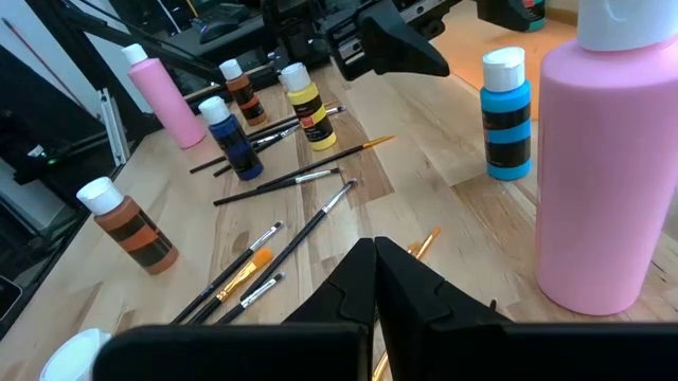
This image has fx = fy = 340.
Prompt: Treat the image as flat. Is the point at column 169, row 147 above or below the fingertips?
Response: above

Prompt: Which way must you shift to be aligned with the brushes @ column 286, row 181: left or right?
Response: left

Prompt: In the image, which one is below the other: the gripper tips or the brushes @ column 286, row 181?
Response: the gripper tips

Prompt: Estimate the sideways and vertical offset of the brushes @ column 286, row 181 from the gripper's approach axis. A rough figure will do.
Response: left: 3in, down: 3in

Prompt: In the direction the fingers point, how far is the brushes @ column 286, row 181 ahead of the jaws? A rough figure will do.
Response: approx. 11in

